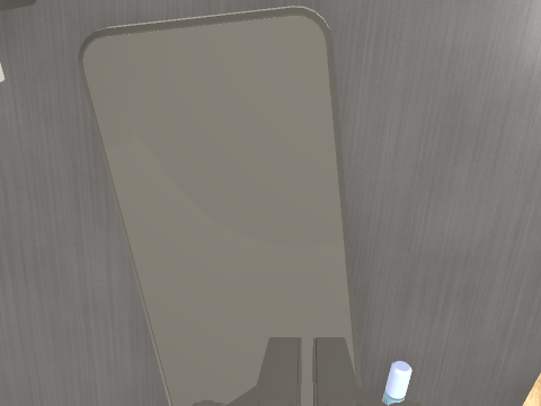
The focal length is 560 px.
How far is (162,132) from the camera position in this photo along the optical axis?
0.552 ft

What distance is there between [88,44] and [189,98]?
0.031 meters

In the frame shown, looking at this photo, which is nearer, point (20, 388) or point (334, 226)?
point (334, 226)

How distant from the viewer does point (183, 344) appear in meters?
0.199

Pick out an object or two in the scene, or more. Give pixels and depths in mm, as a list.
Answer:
- phone (227, 190): 174 mm

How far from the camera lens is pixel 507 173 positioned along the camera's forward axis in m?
0.175

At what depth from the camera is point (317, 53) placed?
156 mm

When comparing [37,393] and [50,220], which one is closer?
[50,220]

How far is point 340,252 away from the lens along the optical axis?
0.594 ft

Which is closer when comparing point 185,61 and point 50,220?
point 185,61

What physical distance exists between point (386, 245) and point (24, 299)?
0.424 feet

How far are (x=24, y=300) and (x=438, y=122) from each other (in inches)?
6.13

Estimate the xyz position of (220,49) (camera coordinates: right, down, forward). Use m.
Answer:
(-0.014, -0.043, 0.157)

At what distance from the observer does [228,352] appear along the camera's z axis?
20.0 cm

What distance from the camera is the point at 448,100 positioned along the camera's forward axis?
167 millimetres

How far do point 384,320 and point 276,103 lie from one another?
90mm

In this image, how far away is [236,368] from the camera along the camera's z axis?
0.202 metres

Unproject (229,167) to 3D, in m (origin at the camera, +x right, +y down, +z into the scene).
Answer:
(-0.012, -0.011, 0.171)
